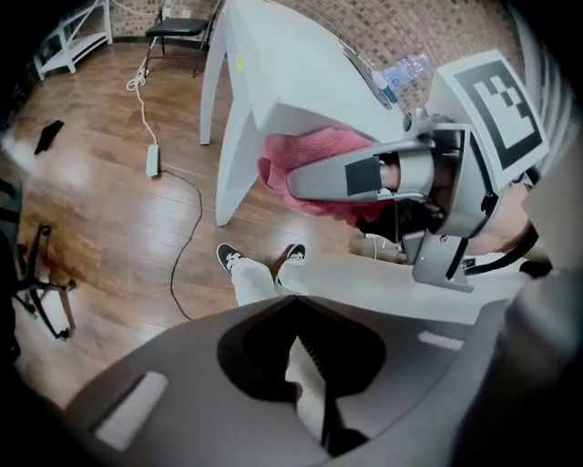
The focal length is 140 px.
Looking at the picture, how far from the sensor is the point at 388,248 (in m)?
1.844

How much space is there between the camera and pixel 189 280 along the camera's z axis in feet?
1.852

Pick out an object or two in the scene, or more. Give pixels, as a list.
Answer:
- pink cloth (315, 150)

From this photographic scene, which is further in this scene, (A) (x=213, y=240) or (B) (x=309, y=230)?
(B) (x=309, y=230)

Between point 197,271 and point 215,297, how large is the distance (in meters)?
0.168

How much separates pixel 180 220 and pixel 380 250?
6.796ft

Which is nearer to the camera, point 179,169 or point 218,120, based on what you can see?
point 179,169

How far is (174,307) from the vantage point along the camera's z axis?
49.9cm

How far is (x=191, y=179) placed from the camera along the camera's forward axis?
61.1 centimetres

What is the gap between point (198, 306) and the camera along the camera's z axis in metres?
0.566

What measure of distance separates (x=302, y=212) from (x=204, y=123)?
0.810m

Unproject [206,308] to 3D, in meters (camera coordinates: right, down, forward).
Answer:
(-0.454, 0.412, 0.587)

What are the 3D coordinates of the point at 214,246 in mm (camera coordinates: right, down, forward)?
(-411, 89, 654)

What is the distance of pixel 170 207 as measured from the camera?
1.784 feet

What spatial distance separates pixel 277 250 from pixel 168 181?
0.726 m

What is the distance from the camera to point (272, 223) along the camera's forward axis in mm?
854

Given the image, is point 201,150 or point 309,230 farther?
point 309,230

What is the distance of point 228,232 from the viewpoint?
0.702 m
